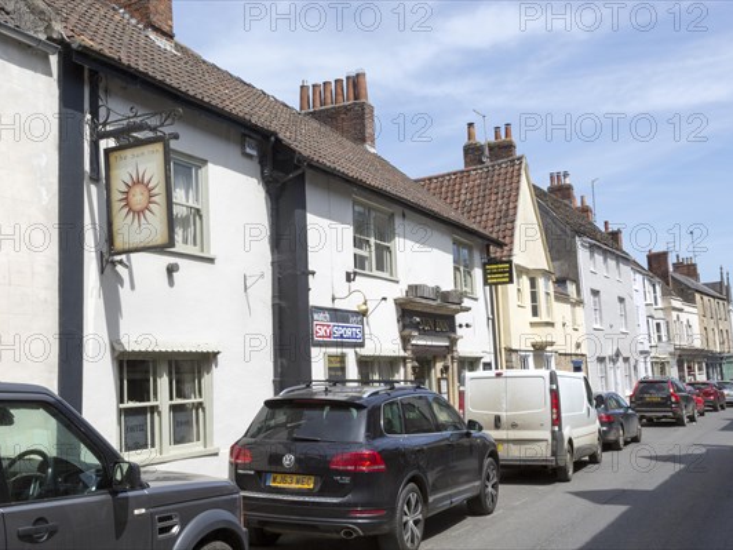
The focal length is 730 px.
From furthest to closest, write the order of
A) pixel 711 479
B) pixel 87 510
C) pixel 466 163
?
pixel 466 163
pixel 711 479
pixel 87 510

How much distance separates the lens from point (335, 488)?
7.53 metres

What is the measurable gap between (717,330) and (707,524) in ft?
218

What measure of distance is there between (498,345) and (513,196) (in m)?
5.77

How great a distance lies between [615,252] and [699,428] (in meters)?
16.1

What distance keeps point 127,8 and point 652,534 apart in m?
13.0

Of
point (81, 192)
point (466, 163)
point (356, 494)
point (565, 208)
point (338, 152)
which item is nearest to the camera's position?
point (356, 494)

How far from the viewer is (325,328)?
13835 millimetres

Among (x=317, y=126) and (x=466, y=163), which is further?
(x=466, y=163)

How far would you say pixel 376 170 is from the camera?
19545 mm

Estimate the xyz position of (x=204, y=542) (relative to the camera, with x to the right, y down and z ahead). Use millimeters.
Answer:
(-1168, 1929, 5325)

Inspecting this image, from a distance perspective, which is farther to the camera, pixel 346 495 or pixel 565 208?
pixel 565 208

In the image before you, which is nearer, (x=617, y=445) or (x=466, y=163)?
(x=617, y=445)

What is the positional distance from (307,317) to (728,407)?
34330 millimetres

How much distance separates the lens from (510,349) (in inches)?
954

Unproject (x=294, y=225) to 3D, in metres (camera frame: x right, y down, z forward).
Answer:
(-1.30, -0.90, 13.30)

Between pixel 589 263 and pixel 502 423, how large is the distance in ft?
78.3

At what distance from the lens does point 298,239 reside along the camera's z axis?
43.9 ft

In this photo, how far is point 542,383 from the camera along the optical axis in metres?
13.3

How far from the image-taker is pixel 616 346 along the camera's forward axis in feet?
125

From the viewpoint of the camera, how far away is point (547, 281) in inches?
1090

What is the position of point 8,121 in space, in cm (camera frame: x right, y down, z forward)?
(-421, -180, 873)

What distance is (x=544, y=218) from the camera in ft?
116
